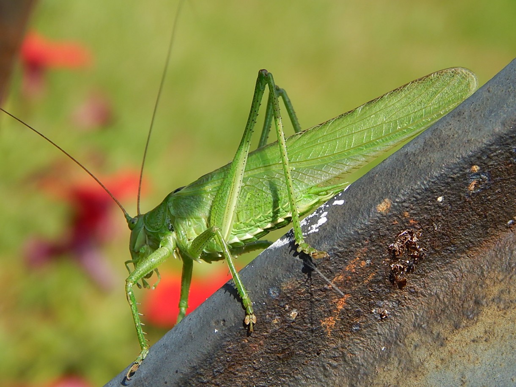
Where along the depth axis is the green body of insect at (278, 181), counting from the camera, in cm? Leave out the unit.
11.0
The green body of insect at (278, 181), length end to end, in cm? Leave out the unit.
5.3
